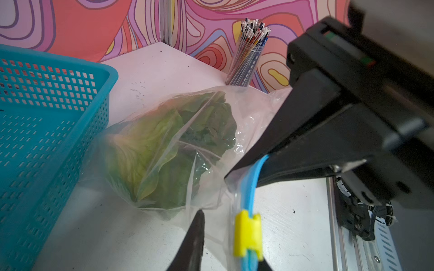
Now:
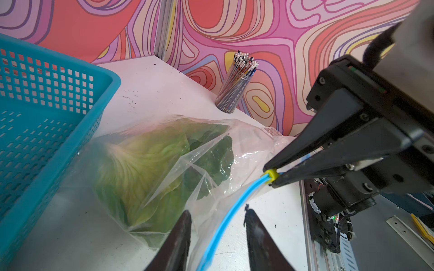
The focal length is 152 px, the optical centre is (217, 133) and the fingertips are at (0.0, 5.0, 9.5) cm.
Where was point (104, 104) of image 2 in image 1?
[102, 99]
